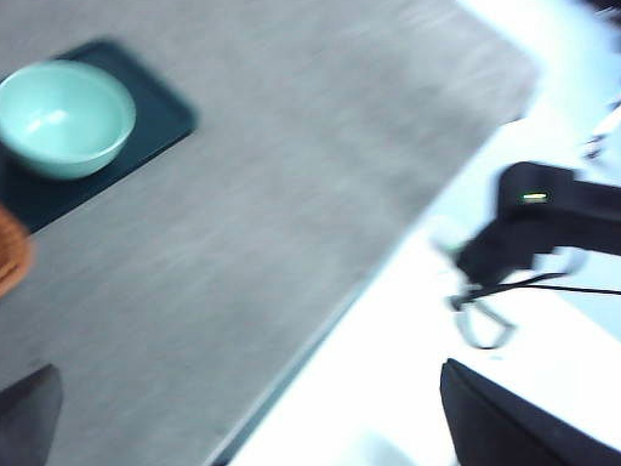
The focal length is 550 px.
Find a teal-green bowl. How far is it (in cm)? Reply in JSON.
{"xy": [62, 115], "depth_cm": 56.4}
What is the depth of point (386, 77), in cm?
80.0
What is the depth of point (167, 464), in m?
0.42
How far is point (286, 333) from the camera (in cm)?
51.6
